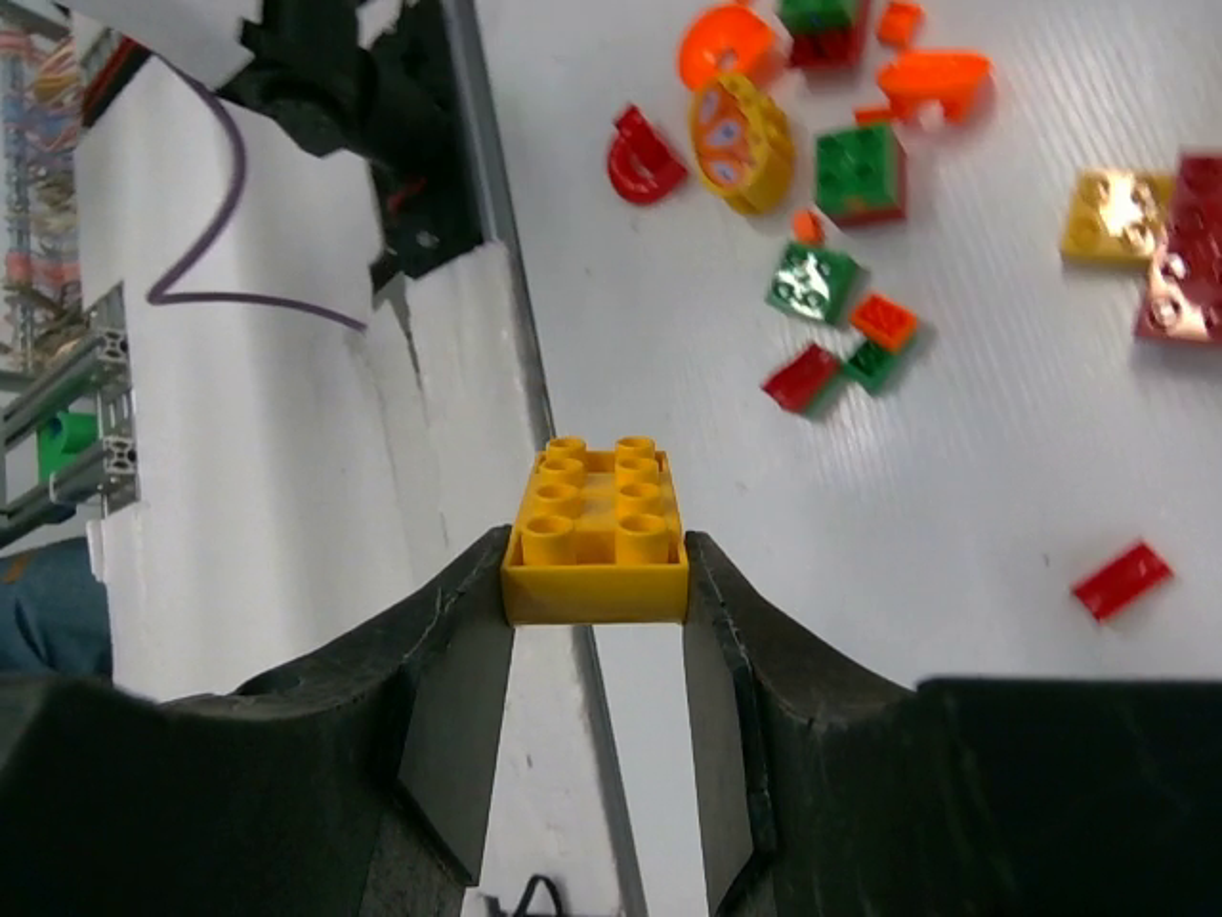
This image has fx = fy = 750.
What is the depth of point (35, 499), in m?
0.82
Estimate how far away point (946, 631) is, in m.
0.33
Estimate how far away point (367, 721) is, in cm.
6.5
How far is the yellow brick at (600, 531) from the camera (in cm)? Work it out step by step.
Actual size ≈ 3.1 cm
Edges: (512, 531), (680, 531)
Apparent size = 680 − 512 = 168 px
Depth = focal length × actual size / apparent size = 750 × 3.1 / 168 = 13.8 cm
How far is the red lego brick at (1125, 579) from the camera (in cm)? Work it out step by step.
Actual size ≈ 3.3 cm
Edges: (1085, 607), (1158, 557)
Apparent size = √((1158 − 1085)² + (607 − 557)²) = 88 px
Depth = focal length × actual size / apparent size = 750 × 3.3 / 88 = 28.1 cm
